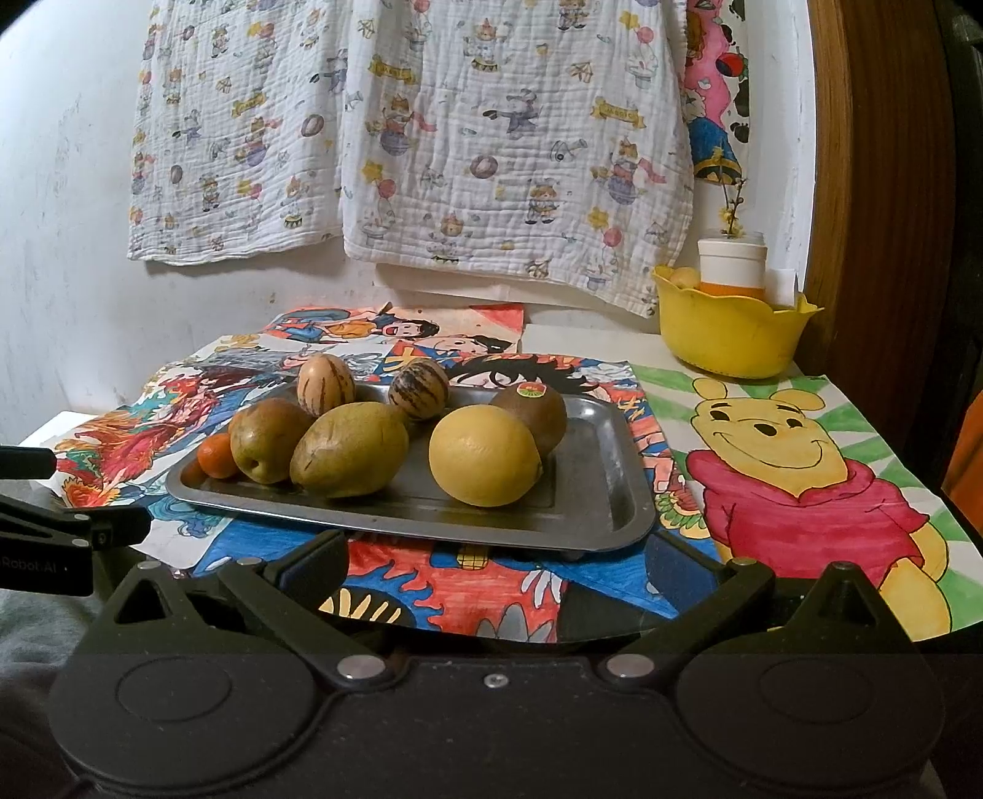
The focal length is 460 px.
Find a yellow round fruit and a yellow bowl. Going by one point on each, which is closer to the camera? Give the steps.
Yellow round fruit: at (483, 453), depth: about 24.0 cm
Yellow bowl: at (732, 337), depth: about 42.7 cm
Comparison: 24.0 < 42.7
Answer: yellow round fruit
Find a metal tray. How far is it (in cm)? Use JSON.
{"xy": [591, 495], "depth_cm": 27.2}
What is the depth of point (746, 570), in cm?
8.1
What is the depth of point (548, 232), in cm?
56.2
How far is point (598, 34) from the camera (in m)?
0.425
